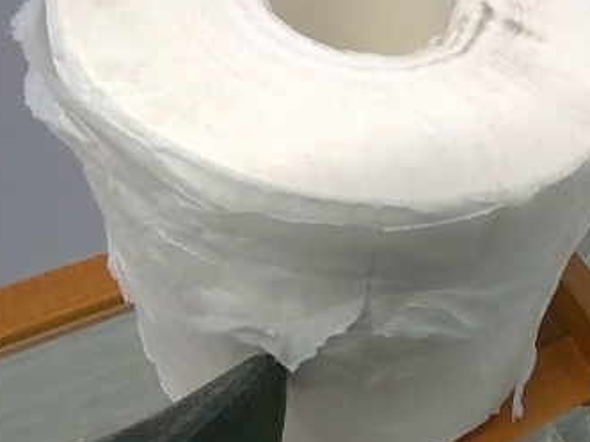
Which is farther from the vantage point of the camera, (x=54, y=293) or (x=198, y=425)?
(x=54, y=293)

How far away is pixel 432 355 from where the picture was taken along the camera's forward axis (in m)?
0.145

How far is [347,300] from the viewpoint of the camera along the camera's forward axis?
0.423 ft

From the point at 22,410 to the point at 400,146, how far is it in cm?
44.7

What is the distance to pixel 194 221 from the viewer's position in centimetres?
12.6

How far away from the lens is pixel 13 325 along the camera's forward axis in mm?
224

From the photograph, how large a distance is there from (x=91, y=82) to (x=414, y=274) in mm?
58

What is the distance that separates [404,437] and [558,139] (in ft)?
0.281

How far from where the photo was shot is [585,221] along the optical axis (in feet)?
0.447

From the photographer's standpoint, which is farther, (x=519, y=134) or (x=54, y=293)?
(x=54, y=293)

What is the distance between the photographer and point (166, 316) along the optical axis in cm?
16.1

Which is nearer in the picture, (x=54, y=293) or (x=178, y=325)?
(x=178, y=325)

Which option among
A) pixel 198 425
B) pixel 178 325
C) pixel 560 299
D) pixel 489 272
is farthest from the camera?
pixel 560 299

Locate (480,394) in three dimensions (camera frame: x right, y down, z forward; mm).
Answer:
(43, 41, 175)

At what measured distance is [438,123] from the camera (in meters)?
0.124

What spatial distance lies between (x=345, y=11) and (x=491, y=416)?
108 mm

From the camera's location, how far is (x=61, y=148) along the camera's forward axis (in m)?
0.497

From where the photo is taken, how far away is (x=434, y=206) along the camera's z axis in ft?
0.374

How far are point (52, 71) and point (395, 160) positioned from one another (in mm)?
59

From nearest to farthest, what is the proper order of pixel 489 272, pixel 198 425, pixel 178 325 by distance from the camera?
pixel 198 425 → pixel 489 272 → pixel 178 325

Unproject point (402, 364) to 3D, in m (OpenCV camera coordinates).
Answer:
(0.021, 0.028, 0.146)

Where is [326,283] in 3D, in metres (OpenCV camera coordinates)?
(0.005, 0.010, 0.126)

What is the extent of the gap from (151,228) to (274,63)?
0.034m
